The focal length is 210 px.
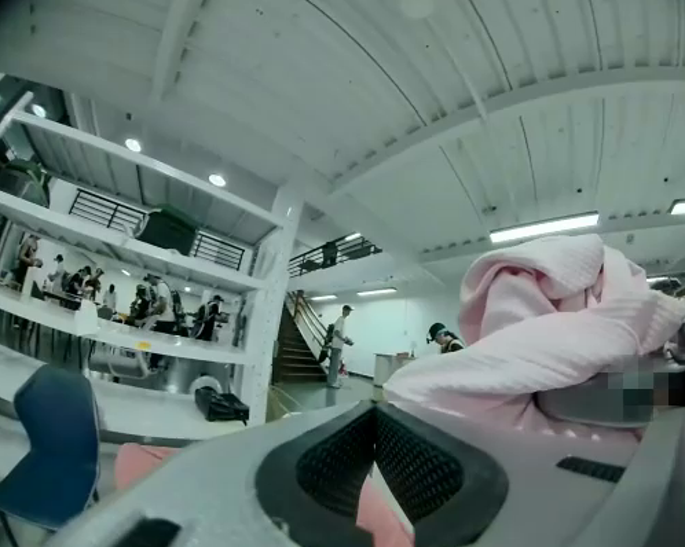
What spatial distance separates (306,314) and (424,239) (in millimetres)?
3559

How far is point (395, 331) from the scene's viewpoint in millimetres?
4462

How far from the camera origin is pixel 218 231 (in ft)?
5.048

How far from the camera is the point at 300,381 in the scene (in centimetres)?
364.9

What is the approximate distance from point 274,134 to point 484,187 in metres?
2.126

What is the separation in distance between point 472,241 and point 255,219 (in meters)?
2.892

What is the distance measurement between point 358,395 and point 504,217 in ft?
11.817

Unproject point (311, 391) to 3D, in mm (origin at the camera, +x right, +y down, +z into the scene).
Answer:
(-573, 1986, 3212)

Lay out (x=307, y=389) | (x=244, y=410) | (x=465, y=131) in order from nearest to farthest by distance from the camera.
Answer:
(x=244, y=410)
(x=465, y=131)
(x=307, y=389)

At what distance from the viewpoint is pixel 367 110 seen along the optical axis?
144.8 centimetres

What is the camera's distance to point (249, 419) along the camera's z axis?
1.050 metres

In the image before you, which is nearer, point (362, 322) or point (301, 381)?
point (301, 381)

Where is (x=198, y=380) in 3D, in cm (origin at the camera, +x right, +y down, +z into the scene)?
(-113.1, 77.6, 133.6)

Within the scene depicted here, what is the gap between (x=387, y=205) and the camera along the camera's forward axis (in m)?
2.502

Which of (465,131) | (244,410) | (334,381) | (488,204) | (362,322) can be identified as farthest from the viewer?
(362,322)

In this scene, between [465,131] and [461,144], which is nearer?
[465,131]

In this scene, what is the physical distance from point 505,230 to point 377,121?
64.79 inches

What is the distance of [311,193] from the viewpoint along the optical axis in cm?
216.0

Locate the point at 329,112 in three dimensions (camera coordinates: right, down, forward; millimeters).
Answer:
(-138, -1321, 1515)

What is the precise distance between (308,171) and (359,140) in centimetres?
63.5

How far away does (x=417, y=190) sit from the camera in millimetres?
2146

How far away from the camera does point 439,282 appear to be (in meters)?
3.956

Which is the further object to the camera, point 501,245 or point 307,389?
point 307,389
